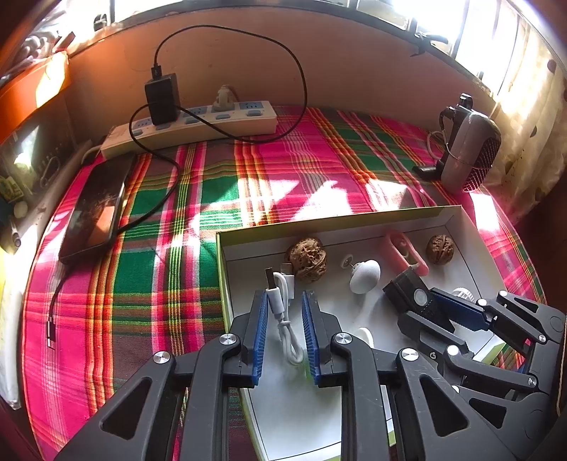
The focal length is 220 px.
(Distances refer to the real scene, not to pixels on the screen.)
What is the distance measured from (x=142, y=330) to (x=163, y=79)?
0.910ft

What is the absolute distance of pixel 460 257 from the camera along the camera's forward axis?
180 millimetres

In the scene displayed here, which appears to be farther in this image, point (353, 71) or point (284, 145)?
point (353, 71)

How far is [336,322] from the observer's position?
0.296 ft

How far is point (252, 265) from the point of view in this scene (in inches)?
6.10

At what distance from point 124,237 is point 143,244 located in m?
0.026

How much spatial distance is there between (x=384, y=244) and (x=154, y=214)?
20.3cm

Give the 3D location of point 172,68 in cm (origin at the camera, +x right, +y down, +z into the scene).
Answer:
(-18.6, -28.8, 24.3)

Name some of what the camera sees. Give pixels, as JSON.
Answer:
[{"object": "cable", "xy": [279, 305]}]

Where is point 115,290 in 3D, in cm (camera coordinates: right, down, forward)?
(-13.2, 3.9, 13.1)

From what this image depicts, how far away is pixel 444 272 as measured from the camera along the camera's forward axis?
0.168 m

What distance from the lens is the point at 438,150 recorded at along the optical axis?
1.119 feet

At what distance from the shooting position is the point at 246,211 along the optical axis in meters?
0.186

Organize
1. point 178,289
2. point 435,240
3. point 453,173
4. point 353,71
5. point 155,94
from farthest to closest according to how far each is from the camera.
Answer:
point 353,71
point 453,173
point 155,94
point 435,240
point 178,289

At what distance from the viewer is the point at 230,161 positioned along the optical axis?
0.227 m

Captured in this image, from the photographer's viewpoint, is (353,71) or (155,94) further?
(353,71)

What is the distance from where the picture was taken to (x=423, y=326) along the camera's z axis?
110 mm

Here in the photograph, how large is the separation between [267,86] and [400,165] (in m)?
0.261
